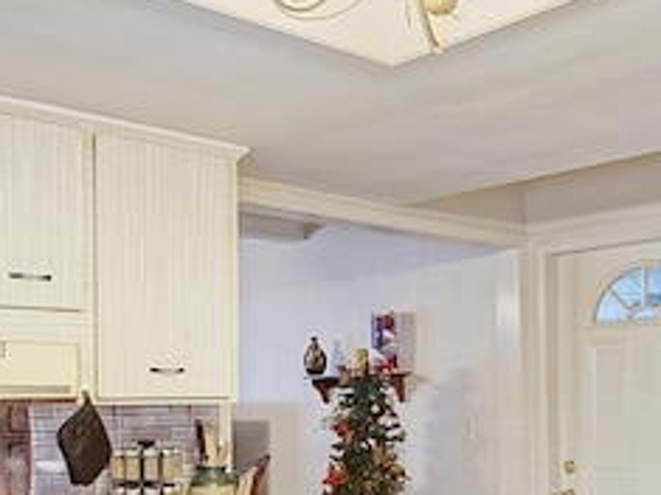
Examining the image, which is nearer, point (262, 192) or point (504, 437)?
point (262, 192)

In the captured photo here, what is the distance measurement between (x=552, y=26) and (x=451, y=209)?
7.20ft

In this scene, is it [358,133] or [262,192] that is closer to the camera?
[358,133]

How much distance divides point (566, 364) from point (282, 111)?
2.42 meters

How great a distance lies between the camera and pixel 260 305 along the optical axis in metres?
6.30

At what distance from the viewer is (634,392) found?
449 centimetres

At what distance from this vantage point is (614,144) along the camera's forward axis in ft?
11.2

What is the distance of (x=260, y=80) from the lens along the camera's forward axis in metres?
2.67

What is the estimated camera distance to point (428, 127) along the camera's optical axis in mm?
3138

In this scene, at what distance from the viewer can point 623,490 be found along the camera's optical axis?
4.48 metres

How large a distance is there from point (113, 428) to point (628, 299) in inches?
100.0

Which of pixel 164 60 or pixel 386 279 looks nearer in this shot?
pixel 164 60

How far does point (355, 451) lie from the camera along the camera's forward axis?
494 cm

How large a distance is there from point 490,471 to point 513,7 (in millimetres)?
3117

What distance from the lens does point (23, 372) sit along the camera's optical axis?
8.96ft

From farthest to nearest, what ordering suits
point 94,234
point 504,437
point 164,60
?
point 504,437
point 94,234
point 164,60

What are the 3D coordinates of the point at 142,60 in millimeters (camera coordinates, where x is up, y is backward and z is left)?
(455, -2514, 472)

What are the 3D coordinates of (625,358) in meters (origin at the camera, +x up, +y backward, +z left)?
(-0.53, -4.55, -1.37)

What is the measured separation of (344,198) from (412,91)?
4.47 ft

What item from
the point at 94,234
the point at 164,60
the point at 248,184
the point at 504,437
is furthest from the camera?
the point at 504,437

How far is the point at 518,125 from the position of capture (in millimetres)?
3135

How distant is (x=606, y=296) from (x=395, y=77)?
240cm

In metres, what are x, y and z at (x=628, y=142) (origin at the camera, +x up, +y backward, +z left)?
(0.34, -3.38, -0.99)
